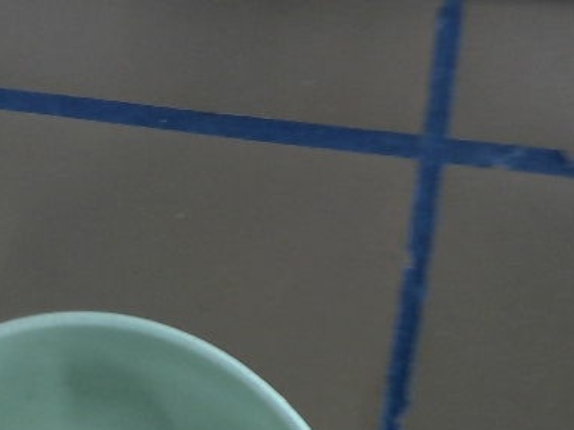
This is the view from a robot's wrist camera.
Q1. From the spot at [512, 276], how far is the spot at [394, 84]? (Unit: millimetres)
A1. 88 millimetres

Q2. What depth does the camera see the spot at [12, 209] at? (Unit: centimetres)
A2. 32 centimetres

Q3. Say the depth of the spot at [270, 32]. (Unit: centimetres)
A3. 30 centimetres

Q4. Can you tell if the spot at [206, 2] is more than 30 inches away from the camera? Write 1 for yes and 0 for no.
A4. 0

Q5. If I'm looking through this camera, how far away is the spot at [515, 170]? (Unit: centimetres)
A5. 26 centimetres

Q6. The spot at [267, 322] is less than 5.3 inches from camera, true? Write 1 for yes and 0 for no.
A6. 0

